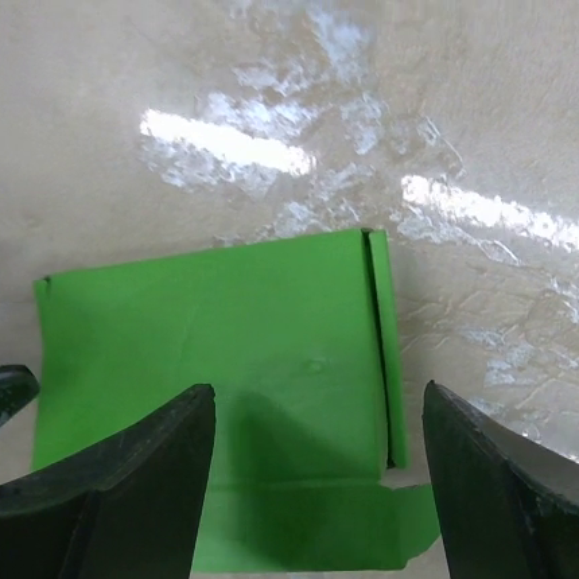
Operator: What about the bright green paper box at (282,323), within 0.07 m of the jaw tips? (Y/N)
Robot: Y
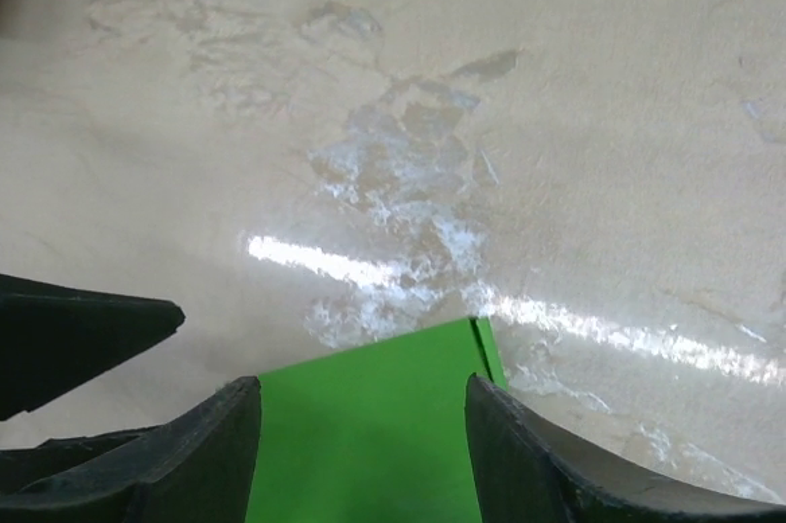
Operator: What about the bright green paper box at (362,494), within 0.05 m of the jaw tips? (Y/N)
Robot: N
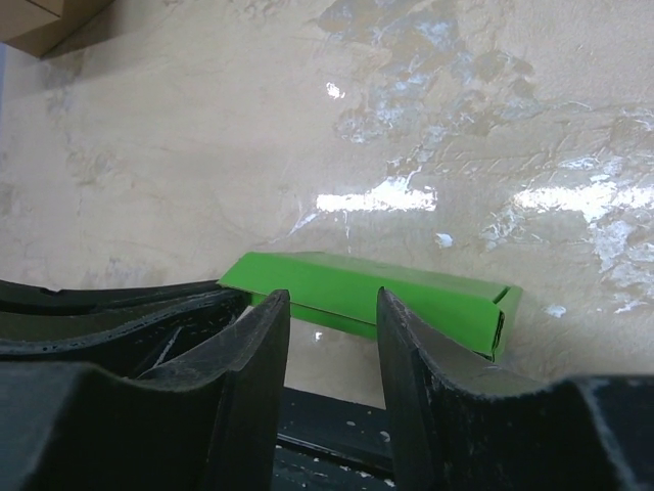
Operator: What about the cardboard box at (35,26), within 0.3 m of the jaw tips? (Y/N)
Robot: N
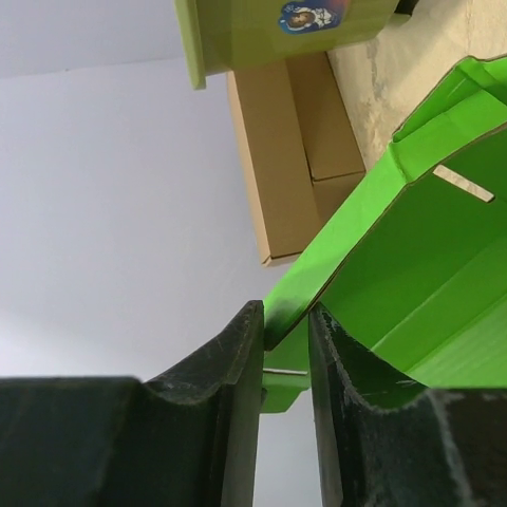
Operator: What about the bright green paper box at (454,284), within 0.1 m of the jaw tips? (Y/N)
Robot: Y
